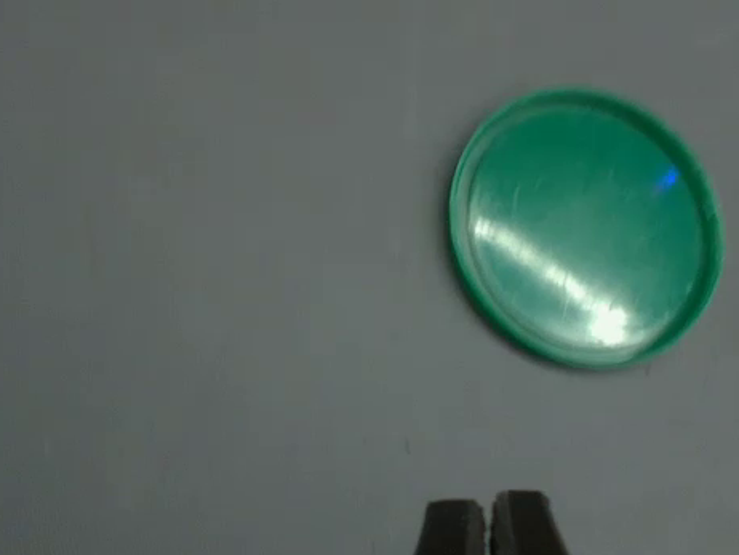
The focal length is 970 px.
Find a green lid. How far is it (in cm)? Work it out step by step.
Pixel: (586, 227)
Opposite edges: (481, 125), (685, 329)
Span in pixels = √((685 - 481)² + (329 - 125)²) = 288 px
Real span ≈ 8.4 cm
Distance = focal length · real span / span in pixels = 970 · 8.4 / 288 = 28.3 cm
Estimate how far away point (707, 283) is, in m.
0.290
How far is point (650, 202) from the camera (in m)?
0.295
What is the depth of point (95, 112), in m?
0.264
